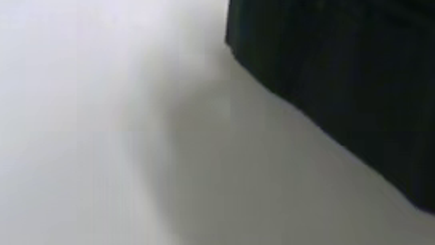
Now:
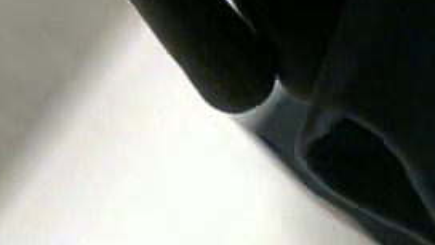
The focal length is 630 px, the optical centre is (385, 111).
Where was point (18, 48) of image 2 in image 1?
out of view
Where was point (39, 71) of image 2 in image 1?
out of view
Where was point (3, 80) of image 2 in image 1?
out of view
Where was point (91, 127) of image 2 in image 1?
out of view
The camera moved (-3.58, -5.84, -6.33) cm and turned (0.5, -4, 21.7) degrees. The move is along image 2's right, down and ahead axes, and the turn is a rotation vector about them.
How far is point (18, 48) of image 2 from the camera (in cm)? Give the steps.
Match in image 1: out of view, so can't triangulate
Estimated depth ≈ 59.6 cm
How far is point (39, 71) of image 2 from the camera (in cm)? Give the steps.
Match in image 1: out of view, so can't triangulate
Estimated depth ≈ 61.3 cm
